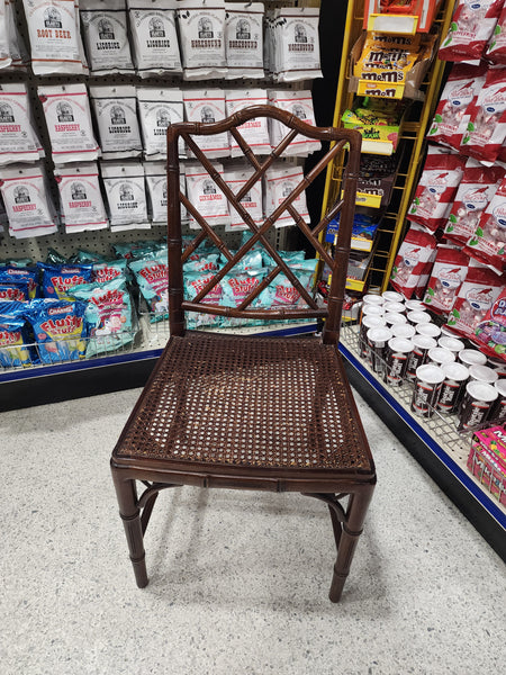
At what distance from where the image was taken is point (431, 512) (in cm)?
146

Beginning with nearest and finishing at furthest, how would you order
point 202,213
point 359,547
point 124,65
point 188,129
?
point 188,129, point 359,547, point 124,65, point 202,213

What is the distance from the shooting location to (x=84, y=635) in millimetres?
1095

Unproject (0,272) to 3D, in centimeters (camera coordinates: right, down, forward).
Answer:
(-109, -28, 181)

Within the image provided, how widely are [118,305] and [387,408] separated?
1252mm

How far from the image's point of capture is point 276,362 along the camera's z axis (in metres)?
1.22

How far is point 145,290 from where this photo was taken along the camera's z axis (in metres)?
1.98

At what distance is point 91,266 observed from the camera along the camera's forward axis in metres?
1.92

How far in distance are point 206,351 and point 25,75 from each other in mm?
1397

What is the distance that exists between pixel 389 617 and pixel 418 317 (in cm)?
113

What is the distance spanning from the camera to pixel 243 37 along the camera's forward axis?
1678 mm

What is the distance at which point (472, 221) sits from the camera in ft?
5.52

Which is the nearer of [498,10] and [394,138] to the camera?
[498,10]

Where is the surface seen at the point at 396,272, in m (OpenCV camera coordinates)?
(0.71, -0.32, 2.08)

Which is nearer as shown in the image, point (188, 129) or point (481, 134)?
point (188, 129)

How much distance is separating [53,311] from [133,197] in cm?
59

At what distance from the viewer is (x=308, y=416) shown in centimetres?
104

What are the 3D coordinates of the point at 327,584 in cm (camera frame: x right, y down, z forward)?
(22, 73, 124)

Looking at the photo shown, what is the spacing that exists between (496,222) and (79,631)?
1.82 m

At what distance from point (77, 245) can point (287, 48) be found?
1293 millimetres

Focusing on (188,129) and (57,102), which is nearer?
(188,129)

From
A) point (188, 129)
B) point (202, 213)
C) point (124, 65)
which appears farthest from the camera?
point (202, 213)

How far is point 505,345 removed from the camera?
1.48 meters
